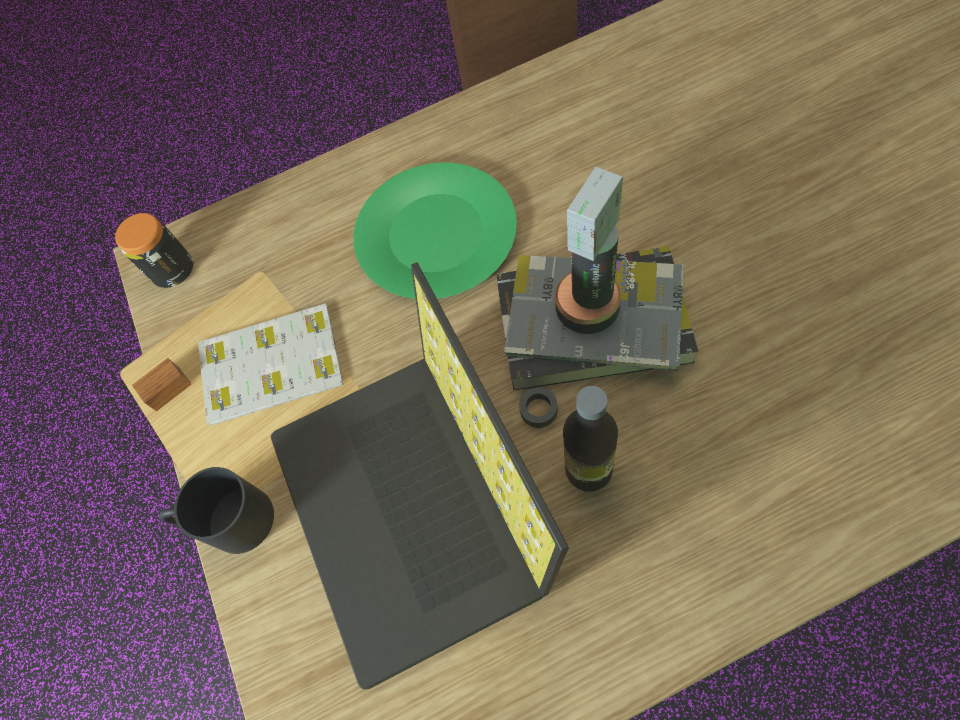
Find which of the laptop located at x=418, y=507 and the plate located at x=435, y=229 lies farther from the camera. Use a full sentence.
=> Of the two, the laptop located at x=418, y=507 and the plate located at x=435, y=229, the farther is the plate.
If I drew a straight line from the plate located at x=435, y=229 to the laptop located at x=418, y=507, how long would it be? Use a full sentence.
=> Measured in 3D, the distance from the plate located at x=435, y=229 to the laptop located at x=418, y=507 is 0.432 m.
What distance separates the bottle located at x=590, y=441 from the camera? Use a full sentence.
=> The picture puts the bottle located at x=590, y=441 at a depth of 0.751 m.
Is the point at x=455, y=546 more remote from the camera than the point at x=293, y=330?
=> No.
What's the range from the camera to the point at x=146, y=403? Use a full sentence.
=> Measured from the camera, the point at x=146, y=403 is 0.995 m away.
Which is closer to the camera if you compare the point at x=124, y=406 and the point at x=591, y=17? Use a full sentence.
=> The point at x=124, y=406 and the point at x=591, y=17 differ in depth, and the closer of them is the point at x=124, y=406.
